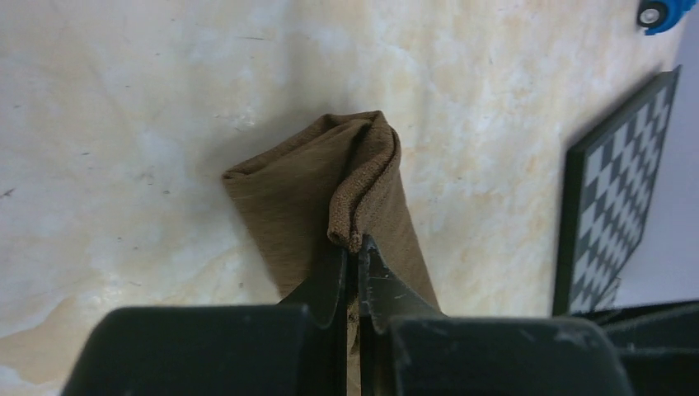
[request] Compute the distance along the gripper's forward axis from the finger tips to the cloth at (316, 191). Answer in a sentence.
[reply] For the fingertips to be even with the cloth, the arm must advance 0.6 inches.
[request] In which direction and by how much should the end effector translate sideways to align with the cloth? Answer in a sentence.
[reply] For the fingers to line up with the cloth, the hand should shift 0.6 inches to the left.
